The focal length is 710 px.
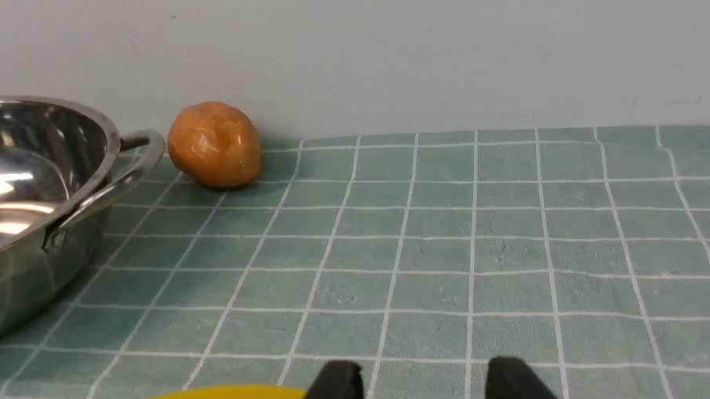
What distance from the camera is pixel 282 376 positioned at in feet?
1.102

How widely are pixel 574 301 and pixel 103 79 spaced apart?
0.423m

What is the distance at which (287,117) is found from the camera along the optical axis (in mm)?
594

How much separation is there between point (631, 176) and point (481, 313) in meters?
0.185

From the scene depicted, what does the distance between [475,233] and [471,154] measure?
0.112m

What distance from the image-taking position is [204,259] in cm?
44.8

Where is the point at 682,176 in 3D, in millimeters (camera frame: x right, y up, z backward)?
(222, 16, -473)

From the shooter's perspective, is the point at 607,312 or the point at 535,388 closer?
the point at 535,388

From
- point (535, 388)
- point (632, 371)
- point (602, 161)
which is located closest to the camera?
point (535, 388)

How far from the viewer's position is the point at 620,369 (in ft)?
1.045

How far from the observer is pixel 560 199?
46.4 cm

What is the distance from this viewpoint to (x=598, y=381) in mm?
315

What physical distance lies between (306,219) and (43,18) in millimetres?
275

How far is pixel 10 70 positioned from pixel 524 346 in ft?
1.586

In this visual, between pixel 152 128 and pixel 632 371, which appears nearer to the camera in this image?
pixel 632 371

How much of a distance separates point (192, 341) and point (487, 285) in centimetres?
15.9

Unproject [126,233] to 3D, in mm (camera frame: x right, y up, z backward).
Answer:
(-153, -24, -490)

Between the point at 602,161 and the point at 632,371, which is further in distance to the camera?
the point at 602,161

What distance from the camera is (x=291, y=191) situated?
525 millimetres

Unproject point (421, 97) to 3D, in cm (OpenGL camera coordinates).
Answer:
(5.3, 8.1, -56.4)

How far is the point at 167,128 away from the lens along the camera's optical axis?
615 millimetres

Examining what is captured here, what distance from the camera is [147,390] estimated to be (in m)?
0.337

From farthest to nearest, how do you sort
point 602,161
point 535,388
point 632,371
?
point 602,161 > point 632,371 > point 535,388
